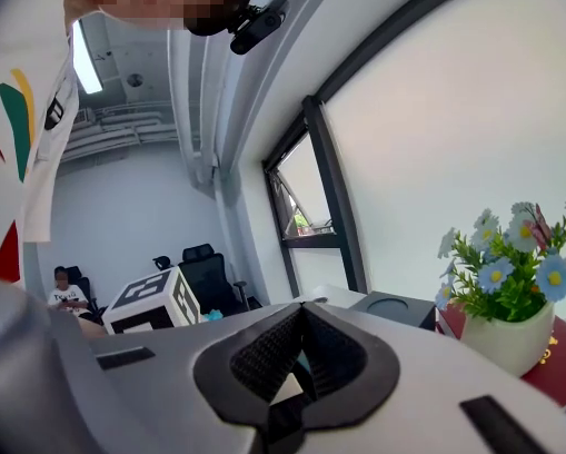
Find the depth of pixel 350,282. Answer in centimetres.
approx. 85.6 cm

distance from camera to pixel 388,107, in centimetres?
approx. 54.1 cm

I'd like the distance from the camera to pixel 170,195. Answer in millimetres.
approx. 2231 mm

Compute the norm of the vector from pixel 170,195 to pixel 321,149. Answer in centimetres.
approx. 230.6 cm

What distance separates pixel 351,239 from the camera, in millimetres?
approx. 831 mm

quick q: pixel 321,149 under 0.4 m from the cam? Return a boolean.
false

